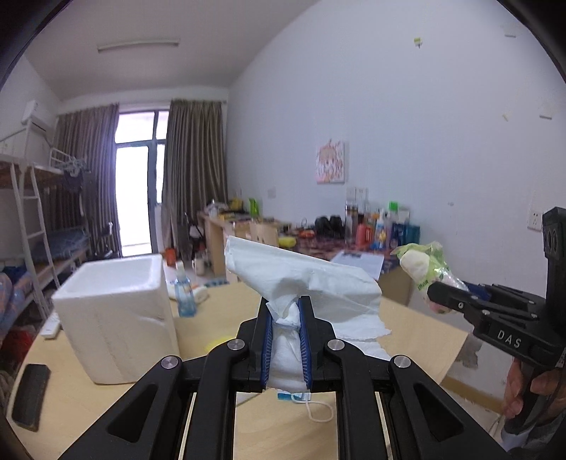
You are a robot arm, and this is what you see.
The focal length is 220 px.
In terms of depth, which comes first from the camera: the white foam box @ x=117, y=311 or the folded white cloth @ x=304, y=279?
Measured from the camera, the closer of the white foam box @ x=117, y=311 and the folded white cloth @ x=304, y=279 is the folded white cloth.

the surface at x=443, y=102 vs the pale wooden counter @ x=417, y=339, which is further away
Seen from the camera, of the surface at x=443, y=102 and the pale wooden counter @ x=417, y=339 the further one is the surface at x=443, y=102.

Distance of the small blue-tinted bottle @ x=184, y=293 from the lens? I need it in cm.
From the lens, the small blue-tinted bottle @ x=184, y=293 is about 44.5 centimetres away.

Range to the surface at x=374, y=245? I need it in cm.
The range from the camera to the surface at x=374, y=245 is 112.8 centimetres.

